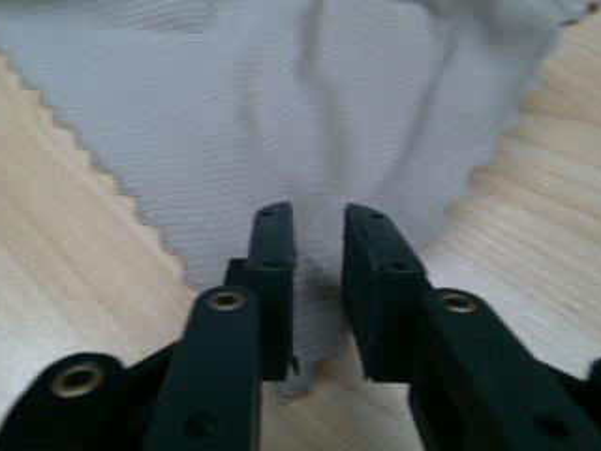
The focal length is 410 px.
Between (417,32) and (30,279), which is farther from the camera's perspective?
(417,32)

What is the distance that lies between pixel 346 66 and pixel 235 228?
8.7cm

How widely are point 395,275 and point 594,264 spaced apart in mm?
90

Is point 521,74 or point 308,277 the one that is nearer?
point 308,277

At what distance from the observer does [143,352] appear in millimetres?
110

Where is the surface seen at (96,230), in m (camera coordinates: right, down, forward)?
(-0.065, 0.001, 0.128)

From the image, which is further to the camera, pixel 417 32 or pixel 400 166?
pixel 417 32

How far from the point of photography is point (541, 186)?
5.50 inches

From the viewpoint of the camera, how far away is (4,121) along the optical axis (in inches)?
5.86

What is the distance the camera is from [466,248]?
12.8 centimetres

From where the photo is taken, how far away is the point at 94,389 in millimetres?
54

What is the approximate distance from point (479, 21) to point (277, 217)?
0.141 metres

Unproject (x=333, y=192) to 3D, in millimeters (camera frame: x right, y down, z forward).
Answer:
(9, -9, 118)

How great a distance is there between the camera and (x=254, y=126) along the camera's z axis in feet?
0.455

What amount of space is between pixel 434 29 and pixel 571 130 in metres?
0.067

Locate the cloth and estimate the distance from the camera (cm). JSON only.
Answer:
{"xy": [282, 104], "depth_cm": 14.4}

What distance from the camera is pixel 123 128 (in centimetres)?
14.2

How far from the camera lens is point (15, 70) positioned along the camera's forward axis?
16.2 centimetres
